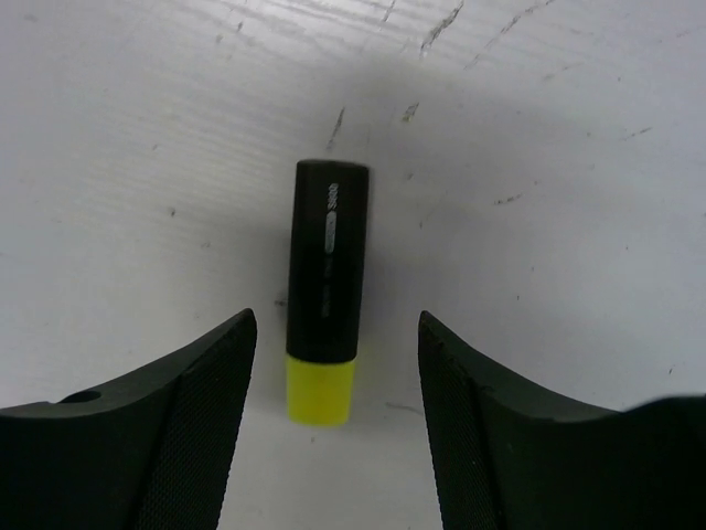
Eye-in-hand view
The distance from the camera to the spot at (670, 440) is 3.5 centimeters.
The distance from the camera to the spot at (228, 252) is 16.1 centimeters.
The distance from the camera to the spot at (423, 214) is 15.5 centimeters.
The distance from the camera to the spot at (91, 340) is 17.9 centimeters.
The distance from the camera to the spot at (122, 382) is 8.6 centimeters.
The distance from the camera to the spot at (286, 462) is 20.9 centimeters.
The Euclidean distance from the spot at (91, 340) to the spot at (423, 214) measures 14.5 centimeters.
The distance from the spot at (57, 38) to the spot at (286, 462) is 19.1 centimeters.
